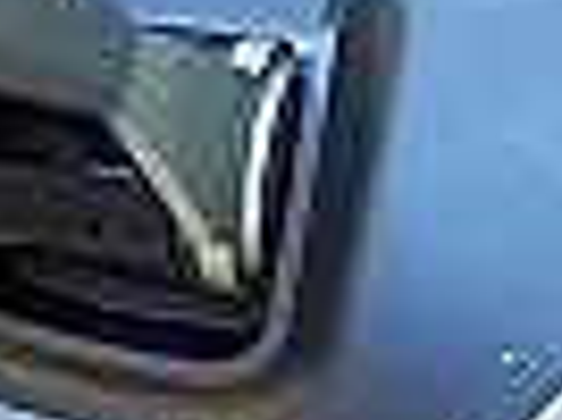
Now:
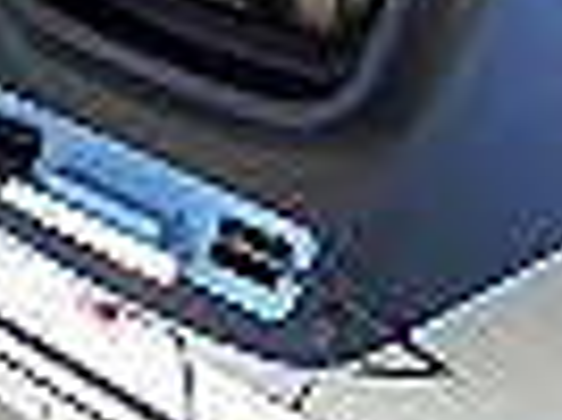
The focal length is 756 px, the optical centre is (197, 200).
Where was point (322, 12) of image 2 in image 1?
[225, 280]
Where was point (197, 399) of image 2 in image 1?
out of view
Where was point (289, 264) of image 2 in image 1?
out of view
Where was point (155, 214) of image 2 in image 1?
out of view
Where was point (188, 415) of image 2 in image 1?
out of view
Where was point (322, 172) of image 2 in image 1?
out of view
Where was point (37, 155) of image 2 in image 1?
out of view
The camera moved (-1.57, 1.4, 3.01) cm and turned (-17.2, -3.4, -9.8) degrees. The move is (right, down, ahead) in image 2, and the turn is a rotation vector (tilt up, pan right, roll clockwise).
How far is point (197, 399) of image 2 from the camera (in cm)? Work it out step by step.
Match in image 1: out of view, so can't triangulate
Depth by eye: about 79.1 cm
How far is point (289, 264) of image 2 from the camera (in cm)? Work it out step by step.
Match in image 1: out of view, so can't triangulate
Depth by eye: about 38.0 cm
